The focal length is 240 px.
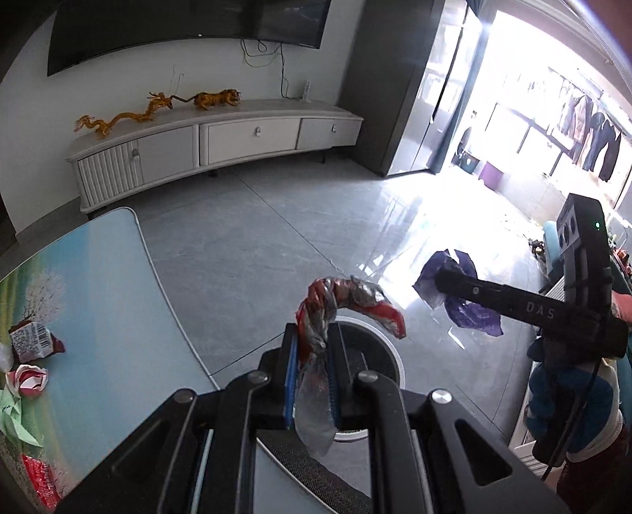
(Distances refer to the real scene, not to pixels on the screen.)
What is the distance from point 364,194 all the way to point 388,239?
1.351ft

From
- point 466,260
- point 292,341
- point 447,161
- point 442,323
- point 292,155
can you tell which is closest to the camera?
point 292,341

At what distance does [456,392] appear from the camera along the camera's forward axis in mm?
677

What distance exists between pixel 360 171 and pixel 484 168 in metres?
2.46

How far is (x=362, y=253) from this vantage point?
3.506 ft

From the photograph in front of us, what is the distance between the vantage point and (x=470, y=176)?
9.177 ft

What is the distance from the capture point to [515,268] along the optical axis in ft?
4.54

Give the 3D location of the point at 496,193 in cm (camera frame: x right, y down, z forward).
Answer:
(273.1, -108.5, 271.6)

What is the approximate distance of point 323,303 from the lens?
11.9 cm

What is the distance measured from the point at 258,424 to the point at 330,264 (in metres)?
0.92

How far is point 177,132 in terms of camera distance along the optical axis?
83.3cm

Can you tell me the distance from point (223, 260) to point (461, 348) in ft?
3.32

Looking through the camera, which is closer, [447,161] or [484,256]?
[484,256]

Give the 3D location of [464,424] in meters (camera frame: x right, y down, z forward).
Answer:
(0.046, 0.047, 0.051)

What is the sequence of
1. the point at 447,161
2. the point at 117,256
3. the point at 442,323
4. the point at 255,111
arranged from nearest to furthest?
the point at 117,256
the point at 442,323
the point at 255,111
the point at 447,161

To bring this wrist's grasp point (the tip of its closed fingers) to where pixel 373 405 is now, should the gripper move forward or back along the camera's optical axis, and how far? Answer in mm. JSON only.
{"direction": "back", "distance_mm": 64}

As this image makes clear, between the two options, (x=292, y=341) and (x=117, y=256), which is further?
(x=117, y=256)

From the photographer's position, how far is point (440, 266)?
0.594 ft

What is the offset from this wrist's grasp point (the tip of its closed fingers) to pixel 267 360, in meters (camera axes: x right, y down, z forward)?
(-0.018, 0.004, -0.038)

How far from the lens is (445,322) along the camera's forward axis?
89.4 cm

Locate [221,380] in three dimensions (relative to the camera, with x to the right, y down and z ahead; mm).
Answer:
(-250, 314, 581)

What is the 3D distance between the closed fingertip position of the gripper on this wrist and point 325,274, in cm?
80.3

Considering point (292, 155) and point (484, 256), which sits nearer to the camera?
point (484, 256)

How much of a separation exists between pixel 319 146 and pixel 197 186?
83.0cm

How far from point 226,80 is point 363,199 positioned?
3.623ft

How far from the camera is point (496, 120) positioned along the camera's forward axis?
2.23 metres

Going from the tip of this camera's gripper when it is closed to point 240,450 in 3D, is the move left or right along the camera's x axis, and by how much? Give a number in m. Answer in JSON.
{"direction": "left", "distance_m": 0.018}
